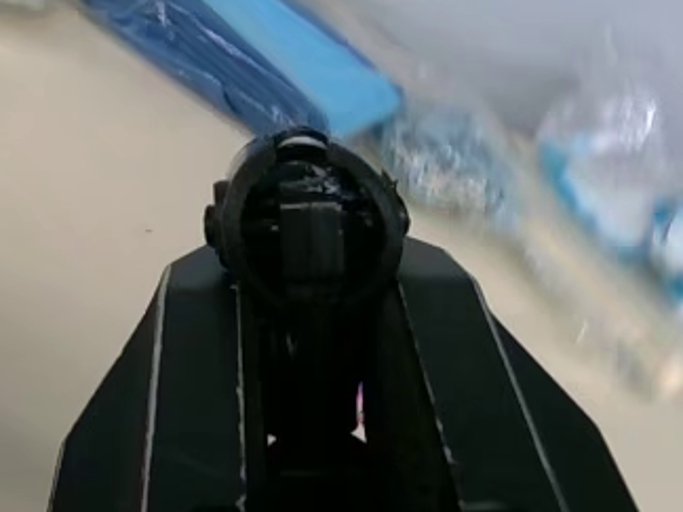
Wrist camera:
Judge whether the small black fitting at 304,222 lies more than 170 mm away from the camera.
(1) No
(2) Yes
(1) No

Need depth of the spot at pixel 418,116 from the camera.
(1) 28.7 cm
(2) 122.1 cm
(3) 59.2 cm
(3) 59.2 cm

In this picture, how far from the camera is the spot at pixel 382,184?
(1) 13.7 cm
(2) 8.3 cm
(2) 8.3 cm

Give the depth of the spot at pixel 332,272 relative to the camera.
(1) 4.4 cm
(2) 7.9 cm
(2) 7.9 cm

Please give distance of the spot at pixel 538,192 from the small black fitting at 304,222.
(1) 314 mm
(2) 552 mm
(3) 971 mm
(2) 552 mm

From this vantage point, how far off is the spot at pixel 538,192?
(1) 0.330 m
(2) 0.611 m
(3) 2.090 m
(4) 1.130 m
(2) 0.611 m

